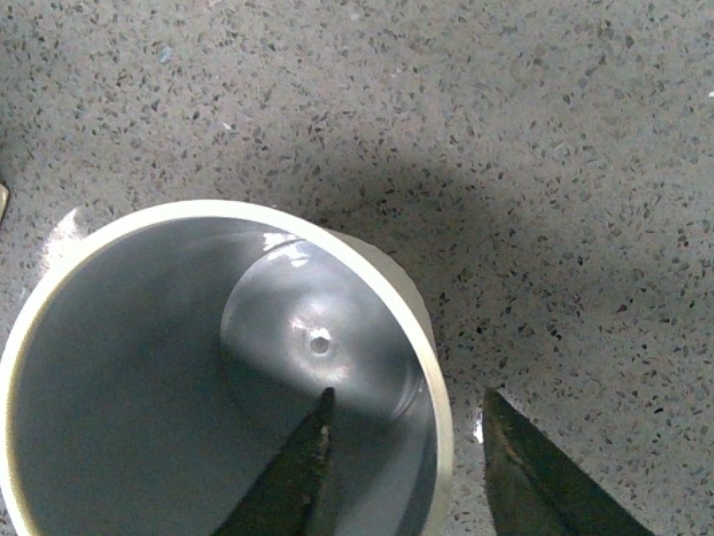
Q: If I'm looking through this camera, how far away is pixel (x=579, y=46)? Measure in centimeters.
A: 16.8cm
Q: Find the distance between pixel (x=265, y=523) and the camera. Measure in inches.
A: 2.6in
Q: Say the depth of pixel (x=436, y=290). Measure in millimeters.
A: 176mm
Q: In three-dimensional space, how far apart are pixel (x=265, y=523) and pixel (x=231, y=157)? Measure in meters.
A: 0.142m
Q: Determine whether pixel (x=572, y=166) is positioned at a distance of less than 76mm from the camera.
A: Nope
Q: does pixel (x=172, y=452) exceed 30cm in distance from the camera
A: Nope
